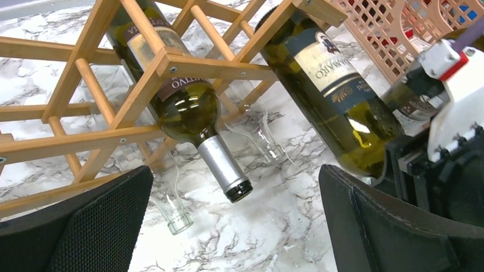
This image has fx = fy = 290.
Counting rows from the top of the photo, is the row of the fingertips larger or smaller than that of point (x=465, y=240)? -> smaller
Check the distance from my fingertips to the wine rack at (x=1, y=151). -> 7.5 inches
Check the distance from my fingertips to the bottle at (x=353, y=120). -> 7.0 inches
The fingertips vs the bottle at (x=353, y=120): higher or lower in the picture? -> lower
